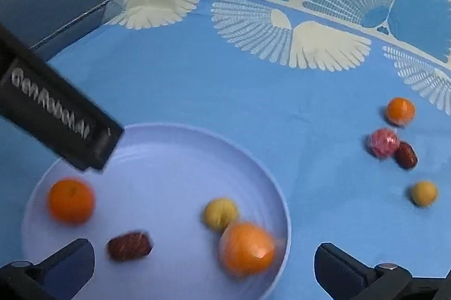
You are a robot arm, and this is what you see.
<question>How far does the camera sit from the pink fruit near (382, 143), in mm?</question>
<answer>332 mm</answer>
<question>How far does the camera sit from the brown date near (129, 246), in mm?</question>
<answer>236 mm</answer>
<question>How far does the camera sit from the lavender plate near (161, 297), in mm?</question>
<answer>223 mm</answer>
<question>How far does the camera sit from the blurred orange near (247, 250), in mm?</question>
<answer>224 mm</answer>
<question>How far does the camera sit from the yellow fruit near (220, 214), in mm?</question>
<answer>255 mm</answer>
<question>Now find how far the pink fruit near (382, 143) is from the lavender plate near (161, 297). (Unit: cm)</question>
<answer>26.6 cm</answer>
